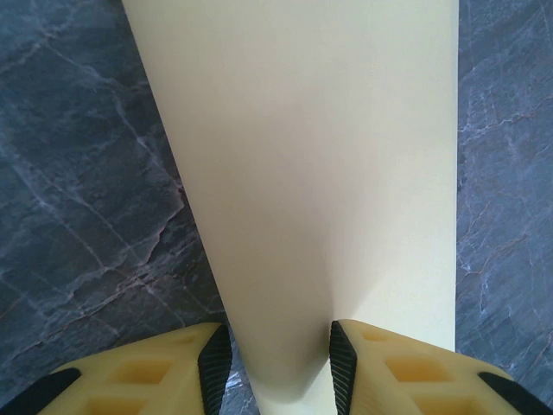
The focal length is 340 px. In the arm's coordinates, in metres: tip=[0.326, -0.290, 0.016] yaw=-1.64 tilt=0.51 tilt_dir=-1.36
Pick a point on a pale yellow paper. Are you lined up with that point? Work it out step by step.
Pale yellow paper: at (308, 111)
Where the gripper would land: (273, 329)
Gap right in the picture ≈ 0.011 m
Gap up in the picture ≈ 0.059 m
Picture right, in the arm's axes = (cos(yaw), sin(yaw)) = (cos(-1.64), sin(-1.64)) = (-0.069, -0.998)
Picture up, in the arm's axes = (-sin(yaw), cos(yaw)) = (0.998, -0.069)
Move = gap right × picture right + gap up × picture up = 0.011 × (-0.069, -0.998) + 0.059 × (0.998, -0.069) = (0.058, -0.015) m
New position = tip + move = (0.326, -0.290) + (0.058, -0.015) = (0.384, -0.305) m
Length of the move = √(0.058² + (-0.015)²) = 0.060 m
Lined up (within 0.02 m)? 0.060 ≥ 0.02, so no
